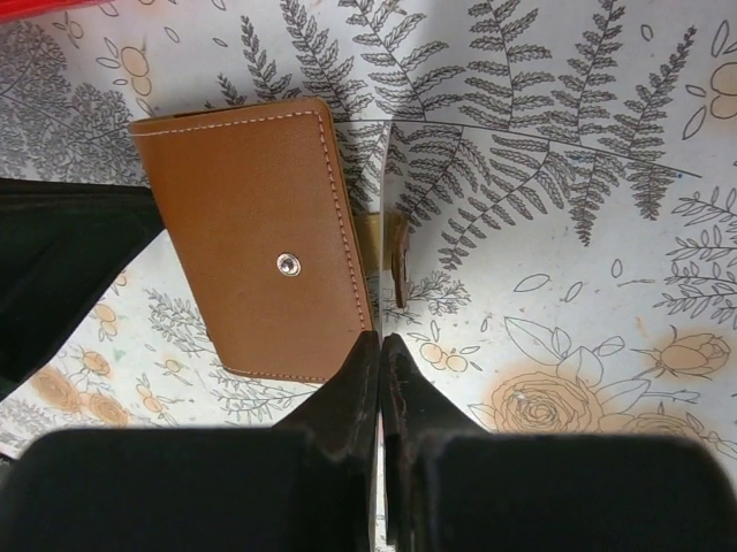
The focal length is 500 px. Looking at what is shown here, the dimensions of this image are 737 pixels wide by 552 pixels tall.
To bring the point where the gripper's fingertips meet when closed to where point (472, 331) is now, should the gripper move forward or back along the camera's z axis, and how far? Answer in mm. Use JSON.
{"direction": "forward", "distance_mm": 32}

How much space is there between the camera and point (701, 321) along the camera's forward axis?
0.490 ft

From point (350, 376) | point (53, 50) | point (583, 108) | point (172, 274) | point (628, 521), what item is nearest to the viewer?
point (628, 521)

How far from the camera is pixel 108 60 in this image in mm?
180

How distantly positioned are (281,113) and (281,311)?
0.070 metres

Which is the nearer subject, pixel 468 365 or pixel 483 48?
pixel 483 48

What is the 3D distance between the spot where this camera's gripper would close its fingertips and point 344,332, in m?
0.029

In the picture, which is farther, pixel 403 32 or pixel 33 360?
pixel 33 360

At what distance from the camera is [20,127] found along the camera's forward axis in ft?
0.694

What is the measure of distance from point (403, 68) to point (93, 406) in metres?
0.278

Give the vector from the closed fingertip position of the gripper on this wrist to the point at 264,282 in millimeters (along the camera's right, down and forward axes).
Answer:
(-41, -18, 28)

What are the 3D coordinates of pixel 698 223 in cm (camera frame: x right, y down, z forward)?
(9.3, -1.5, 13.6)

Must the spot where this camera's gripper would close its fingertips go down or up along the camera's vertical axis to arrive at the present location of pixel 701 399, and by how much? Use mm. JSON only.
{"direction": "down", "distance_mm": 22}

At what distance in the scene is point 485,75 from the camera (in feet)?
0.453

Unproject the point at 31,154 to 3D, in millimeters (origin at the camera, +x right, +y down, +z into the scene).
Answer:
(-144, -52, 217)

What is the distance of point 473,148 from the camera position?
149mm

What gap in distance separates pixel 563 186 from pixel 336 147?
6.8cm

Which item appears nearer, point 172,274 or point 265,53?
point 265,53

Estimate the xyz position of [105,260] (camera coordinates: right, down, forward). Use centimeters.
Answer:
(-9.6, -0.6, 18.4)

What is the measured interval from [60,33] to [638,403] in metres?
0.245

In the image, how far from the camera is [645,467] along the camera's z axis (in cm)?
3.1

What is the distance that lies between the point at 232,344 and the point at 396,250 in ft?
0.262

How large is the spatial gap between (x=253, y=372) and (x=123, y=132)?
0.347 ft

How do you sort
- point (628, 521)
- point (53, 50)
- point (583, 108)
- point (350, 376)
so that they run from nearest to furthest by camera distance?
point (628, 521) → point (350, 376) → point (583, 108) → point (53, 50)

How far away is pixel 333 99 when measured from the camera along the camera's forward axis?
0.158 meters

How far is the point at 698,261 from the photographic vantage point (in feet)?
0.463

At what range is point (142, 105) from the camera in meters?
0.184
